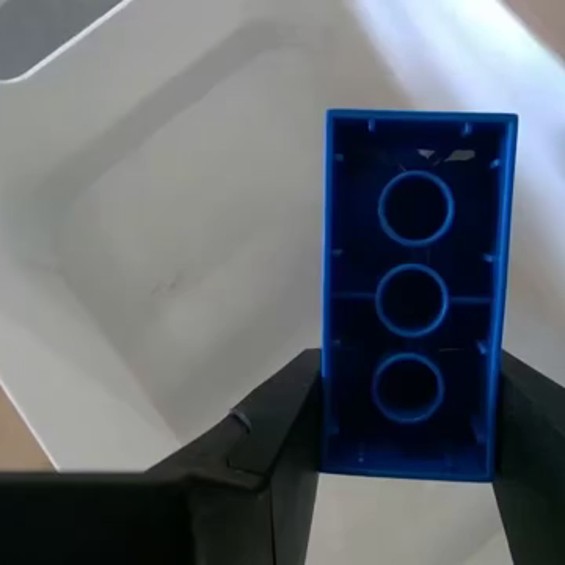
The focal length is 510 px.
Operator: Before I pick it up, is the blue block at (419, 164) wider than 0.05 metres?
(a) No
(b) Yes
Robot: a
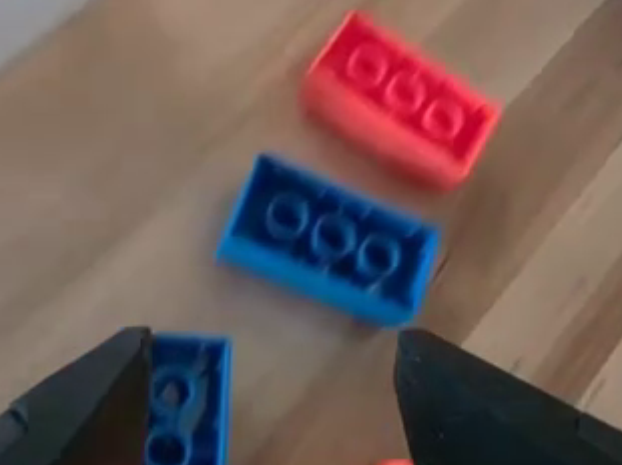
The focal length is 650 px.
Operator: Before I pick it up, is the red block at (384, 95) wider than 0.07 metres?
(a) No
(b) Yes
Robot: a
